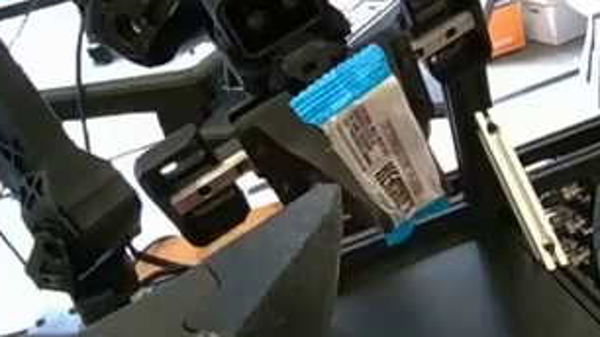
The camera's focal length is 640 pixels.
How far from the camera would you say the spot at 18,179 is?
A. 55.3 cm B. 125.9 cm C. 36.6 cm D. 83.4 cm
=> A. 55.3 cm
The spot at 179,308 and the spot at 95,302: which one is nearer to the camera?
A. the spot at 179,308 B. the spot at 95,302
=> A. the spot at 179,308
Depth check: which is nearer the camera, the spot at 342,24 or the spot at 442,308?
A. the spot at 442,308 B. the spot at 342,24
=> B. the spot at 342,24
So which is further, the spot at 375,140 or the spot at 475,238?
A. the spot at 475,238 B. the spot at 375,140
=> A. the spot at 475,238
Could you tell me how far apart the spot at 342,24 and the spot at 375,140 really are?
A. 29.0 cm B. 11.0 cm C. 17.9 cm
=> B. 11.0 cm
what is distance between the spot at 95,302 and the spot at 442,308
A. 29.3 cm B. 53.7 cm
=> A. 29.3 cm
